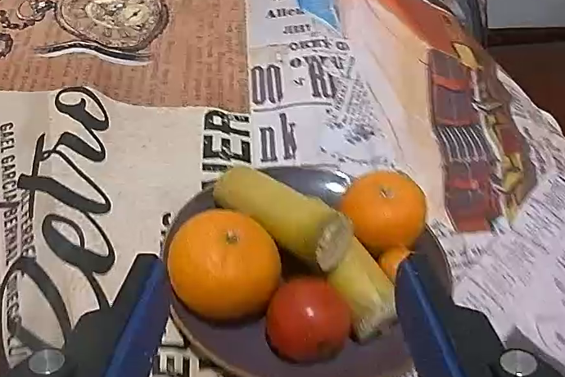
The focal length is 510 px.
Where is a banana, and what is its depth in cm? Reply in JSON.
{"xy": [305, 227], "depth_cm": 28.8}
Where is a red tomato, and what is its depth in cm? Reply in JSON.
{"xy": [309, 319], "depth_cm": 26.0}
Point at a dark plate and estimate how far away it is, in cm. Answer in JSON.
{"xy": [363, 367], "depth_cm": 26.8}
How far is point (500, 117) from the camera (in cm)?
50.4
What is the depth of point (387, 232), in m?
0.33
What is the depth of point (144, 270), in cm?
10.8
